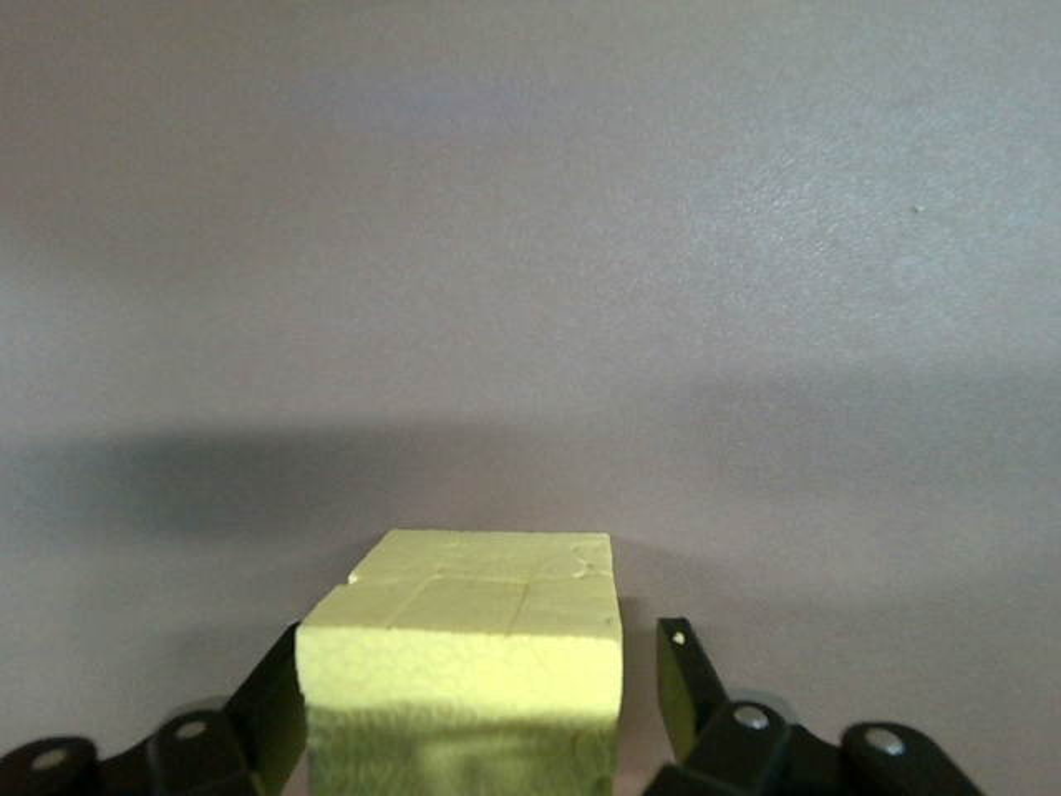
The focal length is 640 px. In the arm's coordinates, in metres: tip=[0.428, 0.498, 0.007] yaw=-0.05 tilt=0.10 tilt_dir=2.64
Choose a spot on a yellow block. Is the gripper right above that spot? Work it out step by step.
Yellow block: at (481, 622)
Spot straight below the gripper: (492, 634)
Offset right in the image ≈ 0.006 m
Offset up in the image ≈ 0.024 m
Image right, in the arm's axes = (cos(yaw), sin(yaw)) = (cos(-0.05), sin(-0.05)) = (0.999, -0.050)
Image up, in the arm's axes = (-sin(yaw), cos(yaw)) = (0.050, 0.999)
Move = offset right * image right + offset up * image up = 0.006 * (0.999, -0.050) + 0.024 * (0.050, 0.999) = (0.007, 0.024) m
Goal = tip + move = (0.428, 0.498) + (0.007, 0.024) = (0.435, 0.522) m
Length of the move = sqrt(0.007^2 + 0.024^2) = 0.025 m
Lined up (within 0.02 m)? 0.025 >= 0.02, so no
